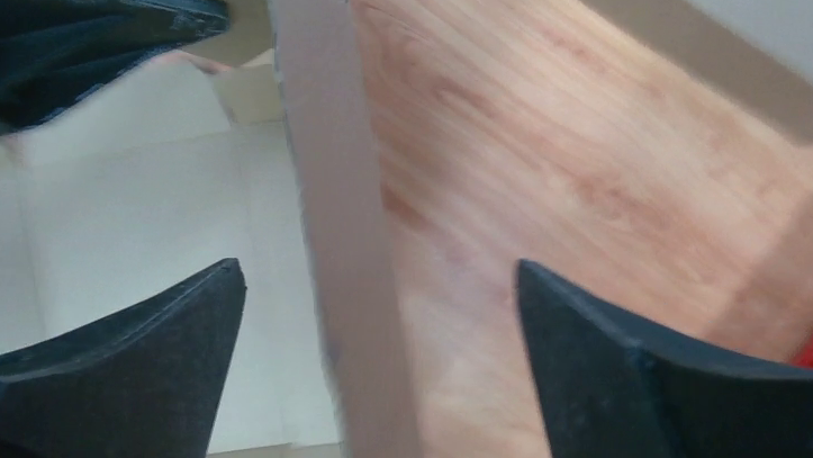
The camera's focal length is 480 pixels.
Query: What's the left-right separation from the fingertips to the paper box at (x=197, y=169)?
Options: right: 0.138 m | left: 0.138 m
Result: left: 0.138 m
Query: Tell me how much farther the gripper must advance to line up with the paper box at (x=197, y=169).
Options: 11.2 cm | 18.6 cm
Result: 18.6 cm
